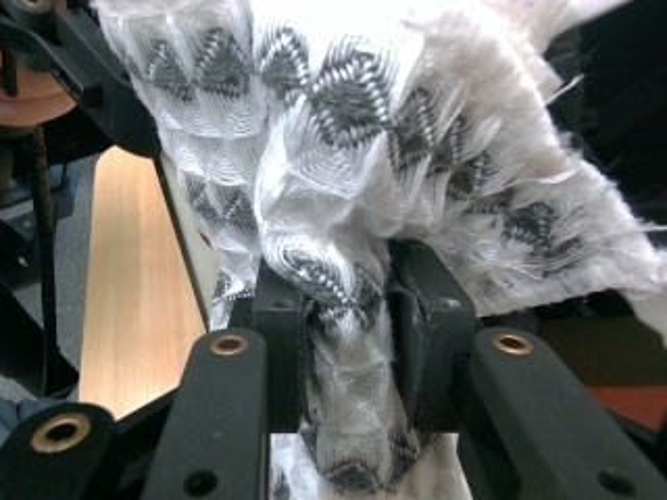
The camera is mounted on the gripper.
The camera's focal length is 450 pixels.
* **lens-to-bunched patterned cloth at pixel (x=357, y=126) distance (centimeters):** 7.0
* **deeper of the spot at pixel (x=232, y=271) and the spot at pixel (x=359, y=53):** spot at pixel (x=232, y=271)
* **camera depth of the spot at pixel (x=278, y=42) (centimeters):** 6.9
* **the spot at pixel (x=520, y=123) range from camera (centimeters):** 7.6
